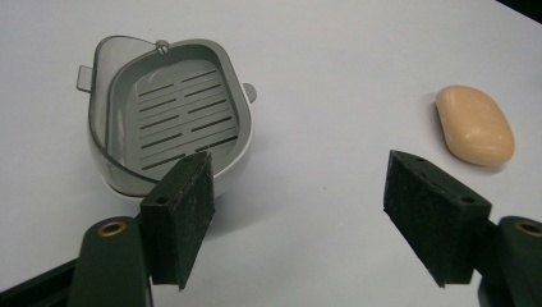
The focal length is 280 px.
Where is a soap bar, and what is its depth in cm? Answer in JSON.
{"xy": [478, 136], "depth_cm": 22.3}
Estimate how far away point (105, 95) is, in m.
0.163
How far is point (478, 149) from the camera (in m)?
0.219
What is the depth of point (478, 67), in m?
0.337
